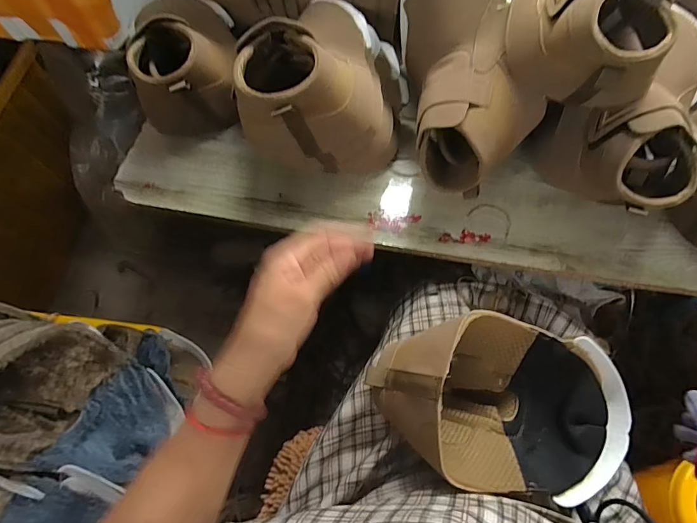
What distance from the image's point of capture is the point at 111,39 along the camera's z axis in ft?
2.221

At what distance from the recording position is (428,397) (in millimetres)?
343

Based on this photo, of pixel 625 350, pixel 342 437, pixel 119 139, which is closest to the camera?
pixel 342 437

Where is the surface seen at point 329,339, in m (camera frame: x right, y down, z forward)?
(-0.046, 0.207, 1.025)

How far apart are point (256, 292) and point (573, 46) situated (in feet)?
1.182

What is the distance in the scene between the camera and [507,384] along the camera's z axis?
412 mm

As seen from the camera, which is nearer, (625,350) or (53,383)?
(53,383)

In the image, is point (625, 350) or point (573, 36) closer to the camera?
point (573, 36)

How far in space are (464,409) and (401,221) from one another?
257 millimetres

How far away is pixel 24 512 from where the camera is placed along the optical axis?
397 millimetres

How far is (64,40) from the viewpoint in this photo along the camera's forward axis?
2.245 feet

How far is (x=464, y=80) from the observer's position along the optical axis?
45.5 cm

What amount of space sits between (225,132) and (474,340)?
0.485 m

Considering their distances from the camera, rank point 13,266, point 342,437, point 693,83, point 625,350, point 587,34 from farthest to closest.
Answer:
point 13,266 → point 625,350 → point 693,83 → point 342,437 → point 587,34

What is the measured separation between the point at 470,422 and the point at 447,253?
8.38 inches

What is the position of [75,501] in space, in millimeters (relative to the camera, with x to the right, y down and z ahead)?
(-277, 246, 410)

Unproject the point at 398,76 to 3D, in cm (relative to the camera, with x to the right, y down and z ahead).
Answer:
(7.8, -27.7, 60.4)

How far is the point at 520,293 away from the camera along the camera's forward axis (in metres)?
0.527

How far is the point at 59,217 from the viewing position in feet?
3.934

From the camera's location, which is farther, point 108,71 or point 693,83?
point 108,71

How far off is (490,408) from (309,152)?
1.186 ft

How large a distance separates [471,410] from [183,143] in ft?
1.848

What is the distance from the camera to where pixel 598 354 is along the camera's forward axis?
0.410 m
